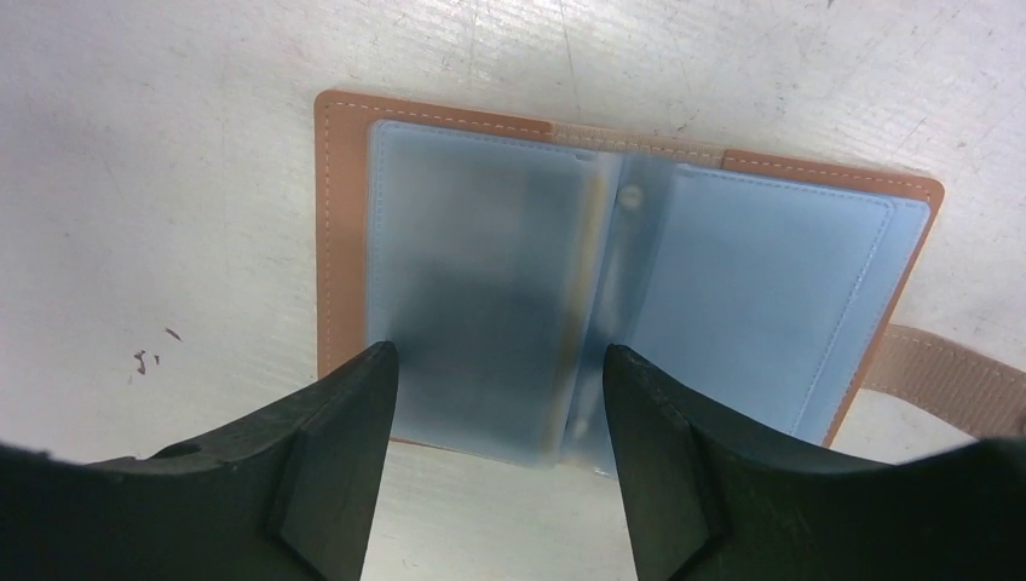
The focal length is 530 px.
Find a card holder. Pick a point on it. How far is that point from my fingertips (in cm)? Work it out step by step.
Where the fingertips would meet: at (498, 354), depth: about 14.9 cm
Card holder: at (553, 251), depth: about 13.8 cm
Ahead = object depth - fingertip depth = 13.8 - 14.9 = -1.1 cm
Right of the fingertips: about 1.5 cm
Down from the fingertips: about -2.8 cm
Distance = sqrt(ahead^2 + right^2 + down^2) = sqrt((-1.1)^2 + 1.5^2 + (-2.8)^2) = 3.4 cm
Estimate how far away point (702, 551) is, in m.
0.07
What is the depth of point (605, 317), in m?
0.14
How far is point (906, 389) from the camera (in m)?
0.16
